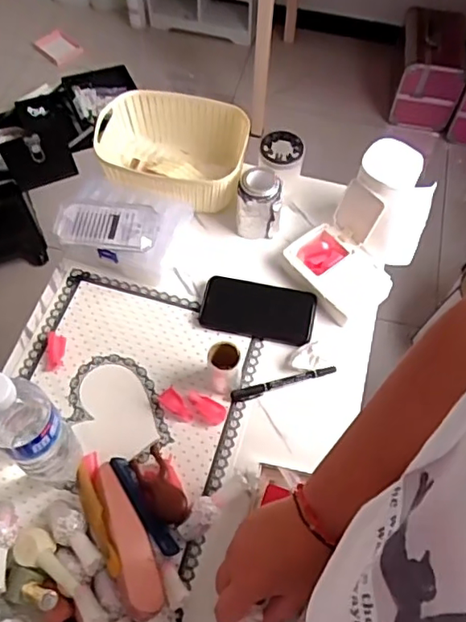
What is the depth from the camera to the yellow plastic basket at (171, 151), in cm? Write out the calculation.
Edge pixels: (94, 127), (244, 164)
Real size parallel to the image plane ~ 23.5 cm
Size in the image = sqrt((244 - 94)**2 + (164 - 127)**2) = 154 px
Focal length ~ 570 px
Distance from the camera = focal length * real size / size in the image = 570 * 23.5 / 154 = 87.0 cm
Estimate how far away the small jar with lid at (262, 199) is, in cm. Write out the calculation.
Edge pixels: (259, 167), (257, 239)
Real size parallel to the image plane ~ 10.3 cm
Size in the image = sqrt((259 - 257)**2 + (239 - 167)**2) = 72 px
Distance from the camera = focal length * real size / size in the image = 570 * 10.3 / 72 = 81.5 cm
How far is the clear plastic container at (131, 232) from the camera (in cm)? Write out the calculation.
Edge pixels: (59, 208), (171, 246)
Real size parallel to the image plane ~ 16.6 cm
Size in the image = sqrt((171 - 59)**2 + (246 - 208)**2) = 118 px
Distance from the camera = focal length * real size / size in the image = 570 * 16.6 / 118 = 80.2 cm
